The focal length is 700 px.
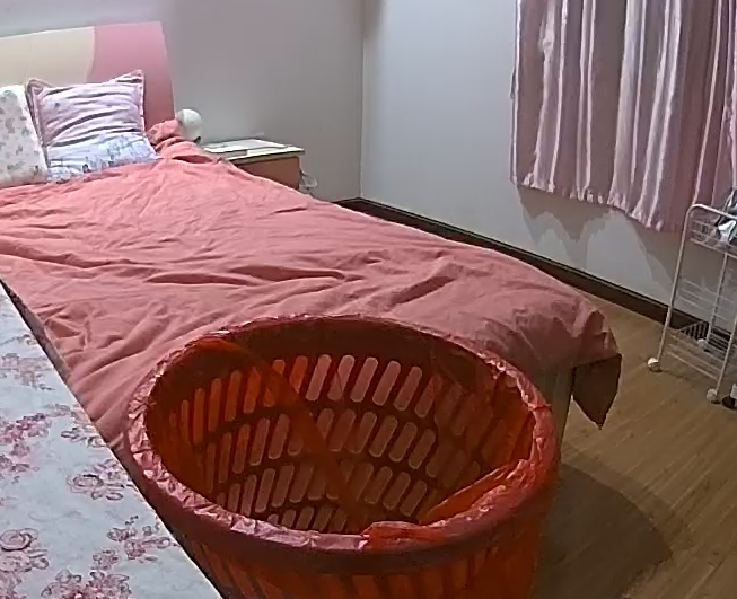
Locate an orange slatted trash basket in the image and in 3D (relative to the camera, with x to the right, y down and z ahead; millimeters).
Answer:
(358, 472), at (-8, 149, 591)

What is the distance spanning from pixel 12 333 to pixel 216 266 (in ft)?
3.054

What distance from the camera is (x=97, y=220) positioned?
5.909 feet

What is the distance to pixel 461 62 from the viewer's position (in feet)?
9.941

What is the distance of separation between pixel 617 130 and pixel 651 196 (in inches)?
11.45

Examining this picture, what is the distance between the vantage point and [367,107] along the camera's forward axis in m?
3.495

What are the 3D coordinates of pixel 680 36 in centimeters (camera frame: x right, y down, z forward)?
(108.8, -94.9, 214.4)

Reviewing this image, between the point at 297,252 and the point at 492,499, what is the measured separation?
3.922 feet

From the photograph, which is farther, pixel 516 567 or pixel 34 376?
pixel 34 376

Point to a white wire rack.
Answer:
(719, 314)

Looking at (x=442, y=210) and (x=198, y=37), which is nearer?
(x=198, y=37)

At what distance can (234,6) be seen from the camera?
2867 millimetres

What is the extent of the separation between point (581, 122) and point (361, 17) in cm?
134.7

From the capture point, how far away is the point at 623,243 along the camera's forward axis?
103.94 inches

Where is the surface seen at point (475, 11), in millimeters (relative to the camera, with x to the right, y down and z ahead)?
(489, -1289, 2894)

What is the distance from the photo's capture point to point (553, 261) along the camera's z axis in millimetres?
2911

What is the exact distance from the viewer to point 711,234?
6.553 feet

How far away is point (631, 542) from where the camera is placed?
4.451 feet

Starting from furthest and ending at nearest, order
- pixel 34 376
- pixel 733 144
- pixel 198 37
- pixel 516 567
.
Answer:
pixel 198 37 > pixel 733 144 > pixel 34 376 > pixel 516 567

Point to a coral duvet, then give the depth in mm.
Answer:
[211,257], 1507 mm
